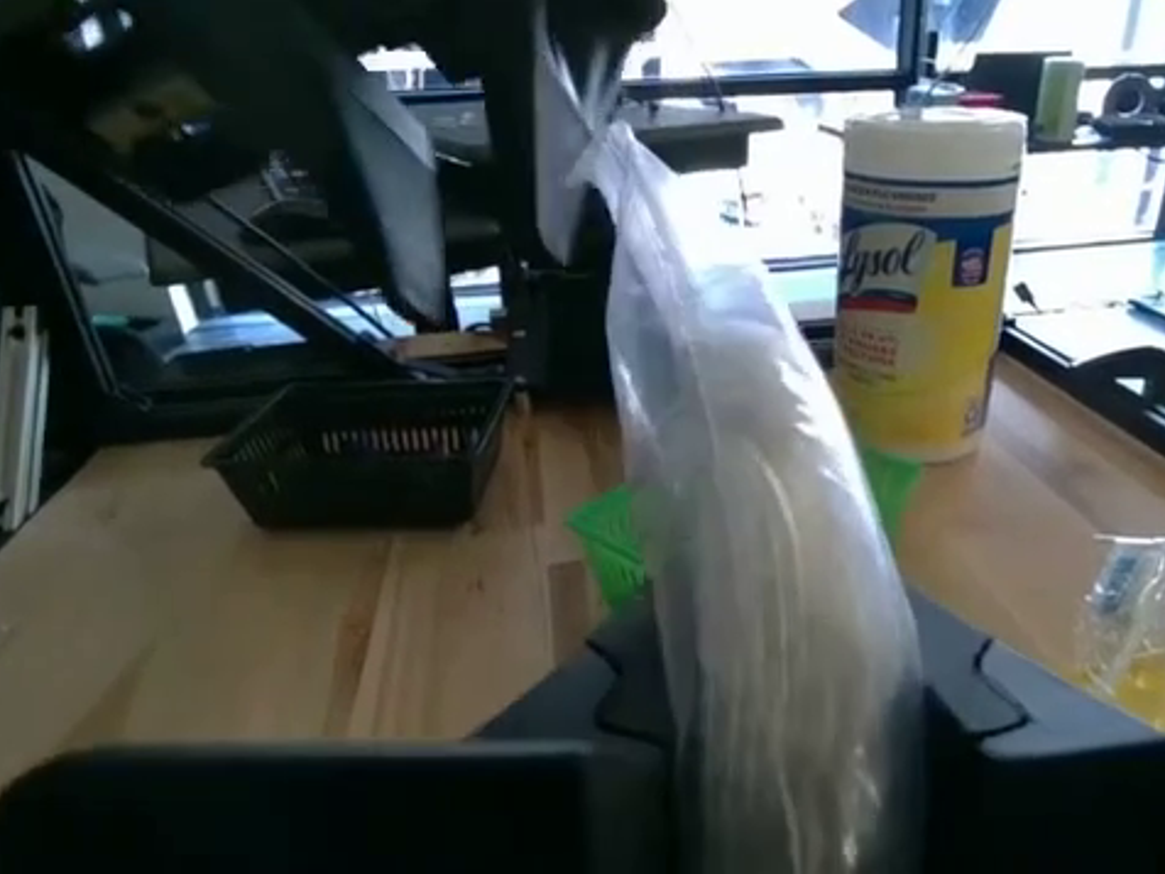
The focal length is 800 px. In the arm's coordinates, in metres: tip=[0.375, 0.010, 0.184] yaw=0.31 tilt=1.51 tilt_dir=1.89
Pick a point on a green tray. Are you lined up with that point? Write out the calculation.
Green tray: pixel (600, 520)
Going straight down, the gripper lands at: (774, 571)
Gap right in the picture ≈ -0.064 m
Gap up in the picture ≈ 0.238 m
Picture right, in the arm's axes = (cos(yaw), sin(yaw)) = (cos(0.31), sin(0.31)) = (0.952, 0.305)
Picture up, in the arm's axes = (-sin(yaw), cos(yaw)) = (-0.305, 0.952)
Move = gap right × picture right + gap up × picture up = -0.064 × (0.952, 0.305) + 0.238 × (-0.305, 0.952) = (-0.134, 0.207) m
Goal = tip + move = (0.375, 0.010) + (-0.134, 0.207) = (0.241, 0.217) m
Length of the move = √((-0.134)² + 0.207²) = 0.247 m
Lined up (within 0.02 m)? 0.247 ≥ 0.02, so no
